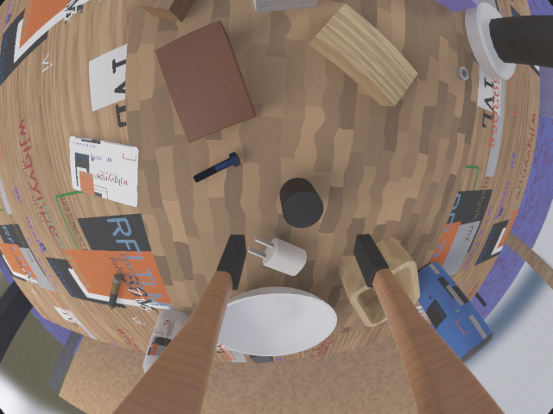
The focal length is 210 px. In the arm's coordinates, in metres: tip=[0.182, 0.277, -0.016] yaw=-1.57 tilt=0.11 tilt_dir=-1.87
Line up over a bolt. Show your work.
Bolt: at (219, 166)
Where the gripper would land: (296, 227)
Offset right in the image ~ -0.051 m
Offset up in the image ~ 0.040 m
Image right, in the arm's axes = (cos(yaw), sin(yaw)) = (cos(-1.57), sin(-1.57)) = (0.001, -1.000)
Image up, in the arm's axes = (-sin(yaw), cos(yaw)) = (1.000, 0.001)
Move = offset right * image right + offset up * image up = -0.051 * (0.001, -1.000) + 0.040 * (1.000, 0.001) = (0.040, 0.051) m
Target = tip + move = (0.182, 0.277) + (0.040, 0.051) = (0.222, 0.328) m
Length of the move = sqrt(0.040**2 + 0.051**2) = 0.065 m
Lined up before moving (within 0.02 m)? 0.065 >= 0.02, so no
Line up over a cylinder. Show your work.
Cylinder: at (300, 203)
Where the gripper would land: (296, 227)
Offset right in the image ~ 0.002 m
Offset up in the image ~ 0.019 m
Image right, in the arm's axes = (cos(yaw), sin(yaw)) = (cos(-1.57), sin(-1.57)) = (0.001, -1.000)
Image up, in the arm's axes = (-sin(yaw), cos(yaw)) = (1.000, 0.001)
Move = offset right * image right + offset up * image up = 0.002 * (0.001, -1.000) + 0.019 * (1.000, 0.001) = (0.019, -0.002) m
Target = tip + move = (0.182, 0.277) + (0.019, -0.002) = (0.201, 0.275) m
Length of the move = sqrt(0.019**2 + (-0.002)**2) = 0.019 m
Lined up before moving (within 0.02 m)? 0.019 < 0.02, so yes
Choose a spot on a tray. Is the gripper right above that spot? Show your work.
Tray: at (370, 297)
Where the gripper would land: (296, 227)
Offset right in the image ~ 0.103 m
Offset up in the image ~ -0.128 m
Image right, in the arm's axes = (cos(yaw), sin(yaw)) = (cos(-1.57), sin(-1.57)) = (0.001, -1.000)
Image up, in the arm's axes = (-sin(yaw), cos(yaw)) = (1.000, 0.001)
Move = offset right * image right + offset up * image up = 0.103 * (0.001, -1.000) + (-0.128) * (1.000, 0.001) = (-0.128, -0.103) m
Target = tip + move = (0.182, 0.277) + (-0.128, -0.103) = (0.054, 0.174) m
Length of the move = sqrt((-0.128)**2 + (-0.103)**2) = 0.164 m
Lined up (within 0.02 m)? 0.164 >= 0.02, so no
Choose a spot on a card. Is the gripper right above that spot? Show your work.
Card: at (104, 169)
Where the gripper would land: (296, 227)
Offset right in the image ~ -0.159 m
Offset up in the image ~ 0.048 m
Image right, in the arm's axes = (cos(yaw), sin(yaw)) = (cos(-1.57), sin(-1.57)) = (0.001, -1.000)
Image up, in the arm's axes = (-sin(yaw), cos(yaw)) = (1.000, 0.001)
Move = offset right * image right + offset up * image up = -0.159 * (0.001, -1.000) + 0.048 * (1.000, 0.001) = (0.048, 0.159) m
Target = tip + move = (0.182, 0.277) + (0.048, 0.159) = (0.230, 0.436) m
Length of the move = sqrt(0.048**2 + 0.159**2) = 0.166 m
Lined up (within 0.02 m)? 0.166 >= 0.02, so no
